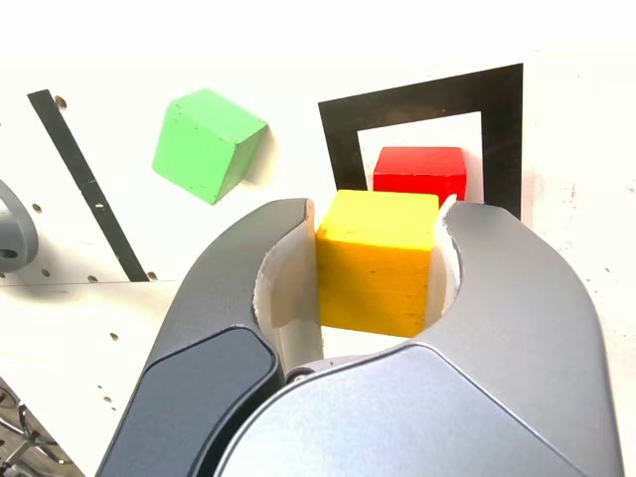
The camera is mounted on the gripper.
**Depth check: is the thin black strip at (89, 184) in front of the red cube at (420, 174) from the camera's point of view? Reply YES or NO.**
NO.

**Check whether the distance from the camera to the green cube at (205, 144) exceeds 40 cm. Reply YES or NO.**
NO.

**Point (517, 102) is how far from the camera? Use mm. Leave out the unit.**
181

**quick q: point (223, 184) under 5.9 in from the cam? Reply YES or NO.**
NO.

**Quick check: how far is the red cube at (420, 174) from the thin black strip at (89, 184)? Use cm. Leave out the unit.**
23.2

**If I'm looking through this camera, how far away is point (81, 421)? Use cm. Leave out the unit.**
47.5

